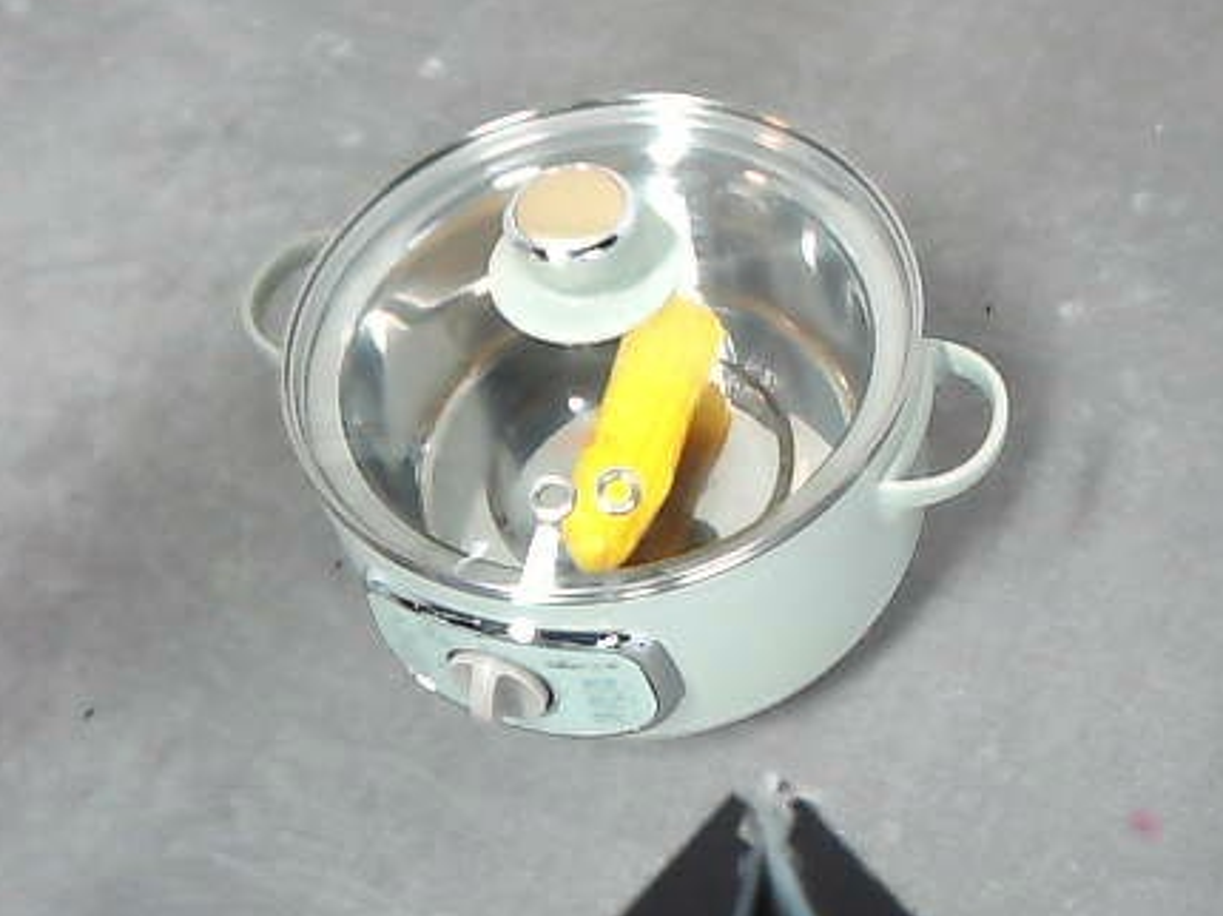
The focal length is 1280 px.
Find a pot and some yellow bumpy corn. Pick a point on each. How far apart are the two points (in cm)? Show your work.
Pot: at (459, 322), depth ~ 54.6 cm
Yellow bumpy corn: at (661, 359), depth ~ 52.5 cm
Offset in the image plane ~ 9.0 cm
Depth offset = 54.6 - 52.5 = 2.1 cm
Total distance = sqrt(offset in the image plane**2 + depth offset**2) = sqrt(9.0**2 + 2.1**2) = 9.2 cm
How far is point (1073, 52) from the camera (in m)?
0.729
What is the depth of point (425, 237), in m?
0.515
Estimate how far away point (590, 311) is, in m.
0.440
